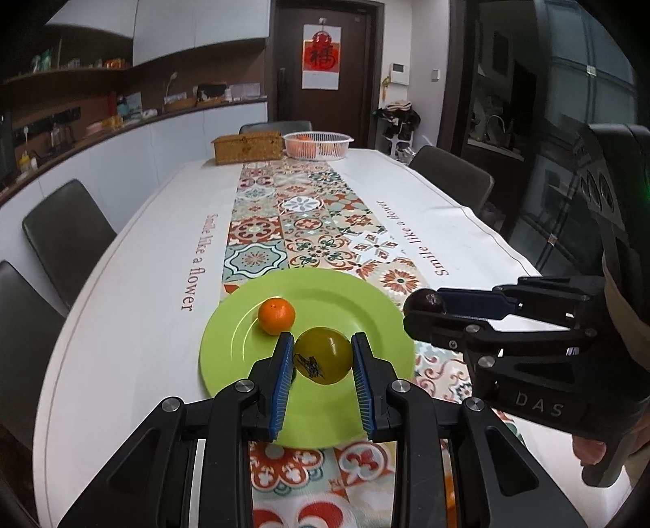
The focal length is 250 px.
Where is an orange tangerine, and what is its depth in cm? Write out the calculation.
Position in the image: (276, 316)
Opposite edges: (258, 323), (294, 308)
Size in the image = √((294 − 258)² + (323 − 308)²) = 39 px
Physical size ≈ 4.0 cm
Distance from the camera = focal length × physical size / size in the image = 250 × 4.0 / 39 = 25.6 cm
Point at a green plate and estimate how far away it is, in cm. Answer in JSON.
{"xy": [231, 345], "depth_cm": 23.7}
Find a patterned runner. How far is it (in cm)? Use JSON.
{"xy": [300, 219], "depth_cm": 46.7}
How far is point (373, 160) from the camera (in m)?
0.87
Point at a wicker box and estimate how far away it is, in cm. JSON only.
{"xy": [248, 148], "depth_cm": 77.4}
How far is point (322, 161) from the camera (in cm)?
80.9
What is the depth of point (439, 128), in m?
1.48
